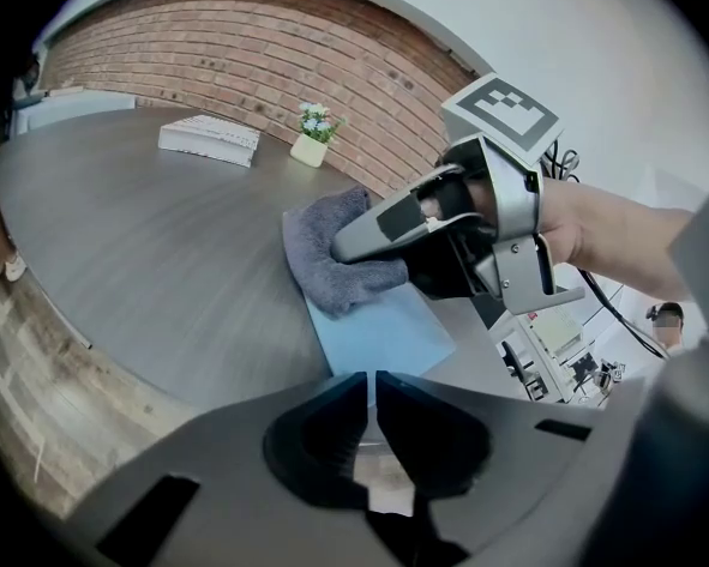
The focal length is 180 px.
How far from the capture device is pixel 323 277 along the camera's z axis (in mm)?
125

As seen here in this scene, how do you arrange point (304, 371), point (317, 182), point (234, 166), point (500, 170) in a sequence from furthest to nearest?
1. point (317, 182)
2. point (234, 166)
3. point (304, 371)
4. point (500, 170)

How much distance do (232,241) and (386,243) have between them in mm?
133

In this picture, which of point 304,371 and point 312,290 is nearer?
point 304,371

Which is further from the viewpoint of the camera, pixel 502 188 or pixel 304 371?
pixel 304 371

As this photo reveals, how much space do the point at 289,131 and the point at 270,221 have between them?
667 millimetres

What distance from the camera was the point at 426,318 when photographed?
199mm

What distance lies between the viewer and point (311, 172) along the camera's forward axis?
445mm

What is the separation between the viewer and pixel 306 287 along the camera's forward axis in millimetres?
129

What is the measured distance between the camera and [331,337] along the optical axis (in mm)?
124

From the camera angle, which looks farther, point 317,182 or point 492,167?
point 317,182

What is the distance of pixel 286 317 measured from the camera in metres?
0.124

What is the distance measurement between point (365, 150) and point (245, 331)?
77.0 cm

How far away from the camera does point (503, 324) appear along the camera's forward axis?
3.098ft

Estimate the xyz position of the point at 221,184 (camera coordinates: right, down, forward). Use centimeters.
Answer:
(-17.6, -13.0, 19.3)

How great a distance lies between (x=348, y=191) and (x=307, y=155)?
0.474 meters

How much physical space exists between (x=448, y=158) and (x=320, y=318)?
0.134 m

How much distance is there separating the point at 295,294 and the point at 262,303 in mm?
29

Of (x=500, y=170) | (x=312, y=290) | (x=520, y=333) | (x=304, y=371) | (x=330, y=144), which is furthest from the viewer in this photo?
(x=520, y=333)

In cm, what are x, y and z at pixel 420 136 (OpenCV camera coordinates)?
(25.1, -58.9, 57.2)

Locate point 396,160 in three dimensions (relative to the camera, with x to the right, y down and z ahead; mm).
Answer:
(163, -504, 639)

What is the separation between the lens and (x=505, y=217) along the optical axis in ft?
0.243

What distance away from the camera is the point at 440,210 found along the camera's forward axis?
3.93 inches
